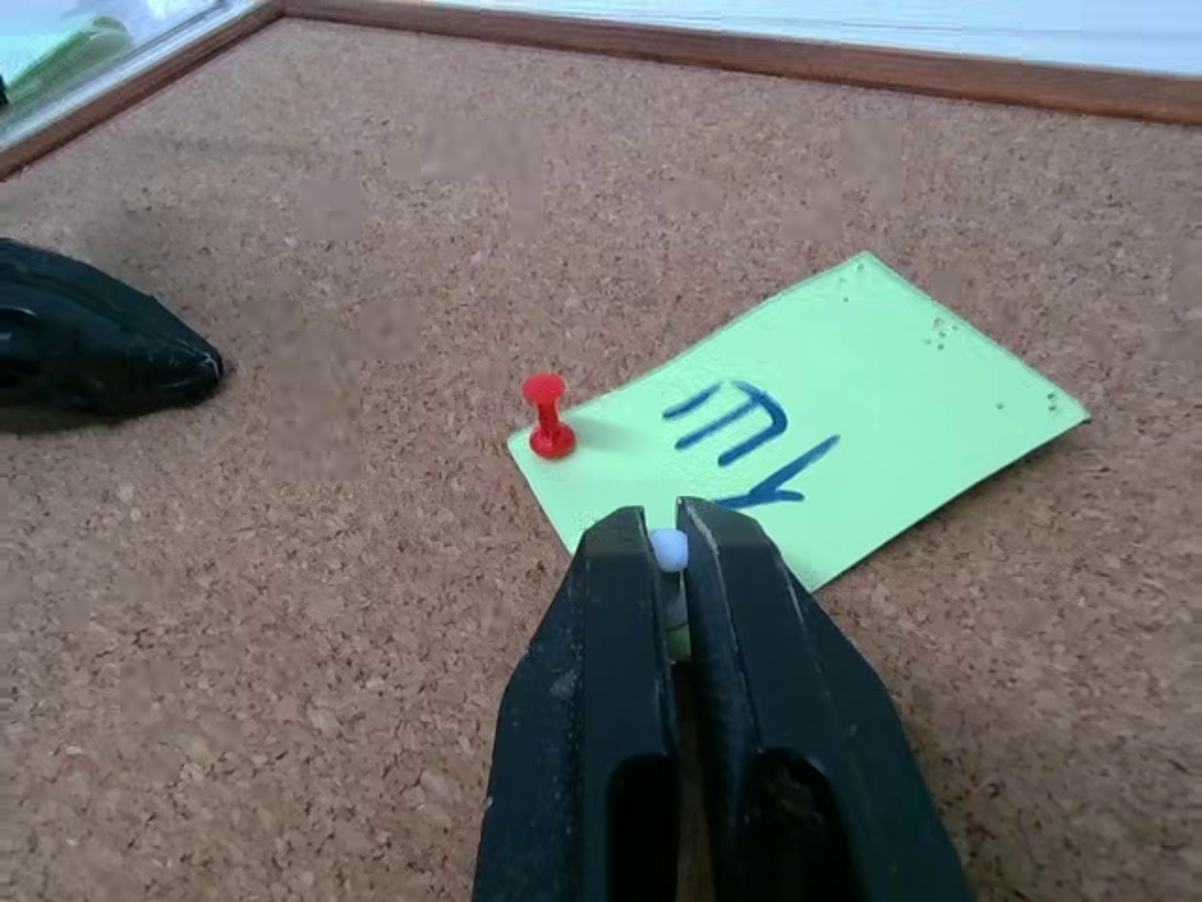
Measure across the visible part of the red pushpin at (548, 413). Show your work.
Real span ≈ 1.4 cm
Opposite edges: (543, 375), (555, 458)
Span in pixels = √((555 − 543)² + (458 − 375)²) = 84 px
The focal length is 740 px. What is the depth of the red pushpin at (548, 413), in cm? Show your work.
Depth = focal length × real span ÷ span in pixels = 740 × 1.4 ÷ 84 = 12.3 cm
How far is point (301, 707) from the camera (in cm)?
10.5
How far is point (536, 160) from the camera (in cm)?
19.1
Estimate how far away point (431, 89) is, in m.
0.228
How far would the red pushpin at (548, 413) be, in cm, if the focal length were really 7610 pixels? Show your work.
Depth = focal length × real span ÷ span in pixels = 7610 × 1.4 ÷ 84 = 126.8 cm
